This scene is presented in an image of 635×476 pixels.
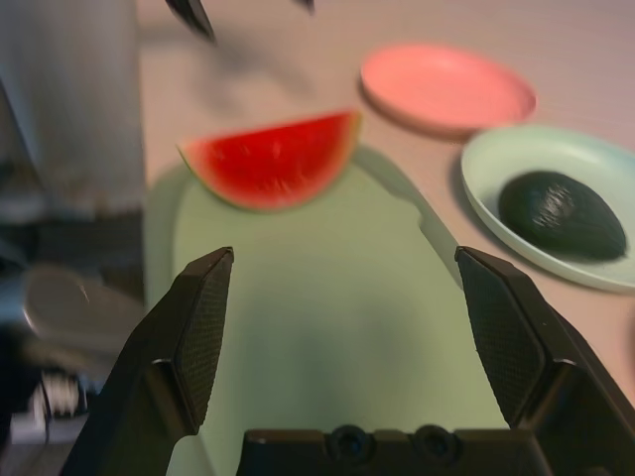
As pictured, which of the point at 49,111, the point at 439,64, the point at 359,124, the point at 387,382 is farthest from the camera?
the point at 49,111

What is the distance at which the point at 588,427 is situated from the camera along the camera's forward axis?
0.072m

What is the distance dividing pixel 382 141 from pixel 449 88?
13.9 centimetres

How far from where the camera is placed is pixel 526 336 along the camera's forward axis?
8.6 centimetres

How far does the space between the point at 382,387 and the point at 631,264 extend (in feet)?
0.692

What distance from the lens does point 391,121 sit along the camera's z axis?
0.386 m

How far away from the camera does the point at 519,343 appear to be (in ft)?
0.291

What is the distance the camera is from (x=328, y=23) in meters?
0.552

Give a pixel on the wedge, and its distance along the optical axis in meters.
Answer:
(274, 159), 0.284 meters

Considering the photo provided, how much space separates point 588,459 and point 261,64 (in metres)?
0.467

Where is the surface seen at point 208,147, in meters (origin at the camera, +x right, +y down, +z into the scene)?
(-0.071, -0.062, 0.269)

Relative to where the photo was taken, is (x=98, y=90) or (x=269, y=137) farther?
(x=98, y=90)

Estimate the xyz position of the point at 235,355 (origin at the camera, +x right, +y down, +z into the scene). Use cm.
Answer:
(-4.2, 6.5, 21.4)

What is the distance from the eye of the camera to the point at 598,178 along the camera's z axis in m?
0.337

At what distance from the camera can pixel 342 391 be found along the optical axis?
0.206 m

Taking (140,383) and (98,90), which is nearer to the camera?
(140,383)

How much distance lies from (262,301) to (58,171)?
3.263ft

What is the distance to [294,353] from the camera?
0.219 m
